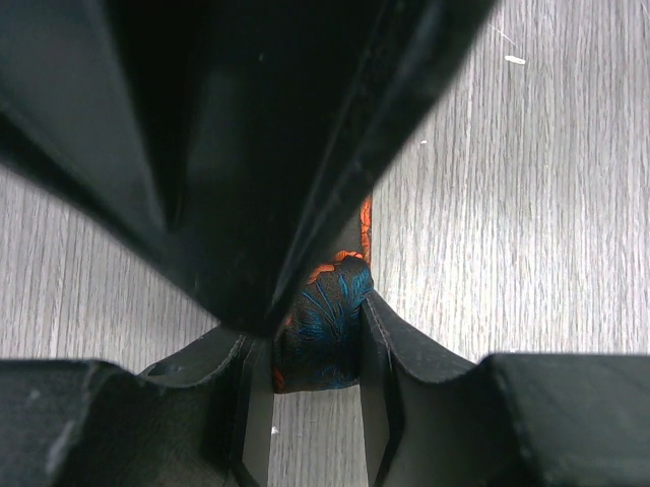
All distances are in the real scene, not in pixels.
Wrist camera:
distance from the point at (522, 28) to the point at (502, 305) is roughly 4.6 inches
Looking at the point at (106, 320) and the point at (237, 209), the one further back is the point at (106, 320).
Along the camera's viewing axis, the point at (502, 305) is 6.3 inches out.
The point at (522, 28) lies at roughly 6.6 inches from the camera.
